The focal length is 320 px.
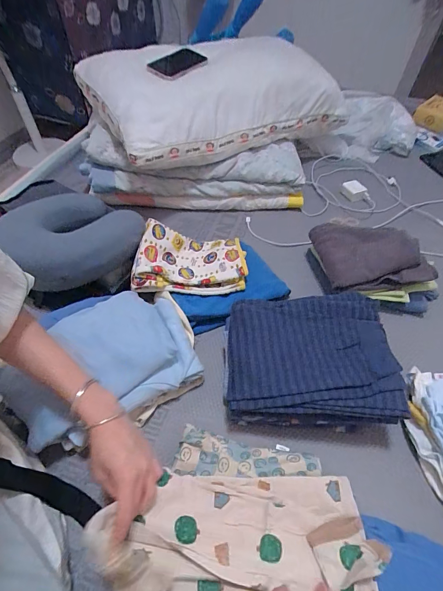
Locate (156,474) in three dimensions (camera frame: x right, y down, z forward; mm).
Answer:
(-83, 228, 405)

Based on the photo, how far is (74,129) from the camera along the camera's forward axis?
1728 mm

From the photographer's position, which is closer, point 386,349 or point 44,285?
point 386,349

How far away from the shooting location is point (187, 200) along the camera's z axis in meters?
0.82

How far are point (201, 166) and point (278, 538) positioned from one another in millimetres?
736

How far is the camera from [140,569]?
1.087 ft

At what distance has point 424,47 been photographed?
5.433ft

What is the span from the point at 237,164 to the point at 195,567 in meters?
0.77

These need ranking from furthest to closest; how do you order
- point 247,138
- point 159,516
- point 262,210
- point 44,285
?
point 262,210 > point 247,138 > point 44,285 > point 159,516

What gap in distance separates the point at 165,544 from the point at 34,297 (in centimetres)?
45.1

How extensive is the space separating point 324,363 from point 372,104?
3.423 ft

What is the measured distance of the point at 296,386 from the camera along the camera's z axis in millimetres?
458

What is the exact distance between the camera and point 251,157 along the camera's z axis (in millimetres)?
786

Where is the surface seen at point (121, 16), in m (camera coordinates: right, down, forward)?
(-0.532, -1.482, 1.692)

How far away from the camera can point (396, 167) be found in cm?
106.2

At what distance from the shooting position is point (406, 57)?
5.849 ft

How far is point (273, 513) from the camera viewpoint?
1.386 ft

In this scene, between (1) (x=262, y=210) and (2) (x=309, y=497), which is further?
(1) (x=262, y=210)

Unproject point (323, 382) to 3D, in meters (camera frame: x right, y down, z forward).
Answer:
(0.148, 0.127, 0.461)

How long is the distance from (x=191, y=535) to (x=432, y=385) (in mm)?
420

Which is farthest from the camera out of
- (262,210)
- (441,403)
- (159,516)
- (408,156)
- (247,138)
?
(408,156)

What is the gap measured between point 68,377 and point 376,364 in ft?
1.41

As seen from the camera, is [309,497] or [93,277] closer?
[309,497]
